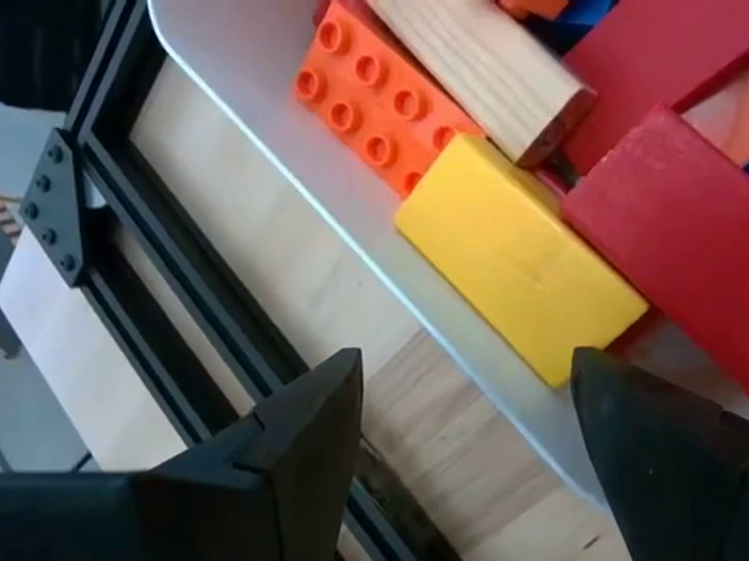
Query: Distance the end effector must still advance to draw even with the orange block located at (x=364, y=88)? Tell me briefly.
Result: Something like 60 mm.
Query: I'm teleoperating. How do I nudge the gripper in its own frame to get to the red block located at (x=729, y=264)? Tell me briefly.
Result: About 50 mm right, 26 mm up and 3 mm back.
Query: Shift the hand to face the orange block located at (x=364, y=88): how much over and up or down? Tell me briefly.
Result: Shift it 26 mm left and 59 mm up.
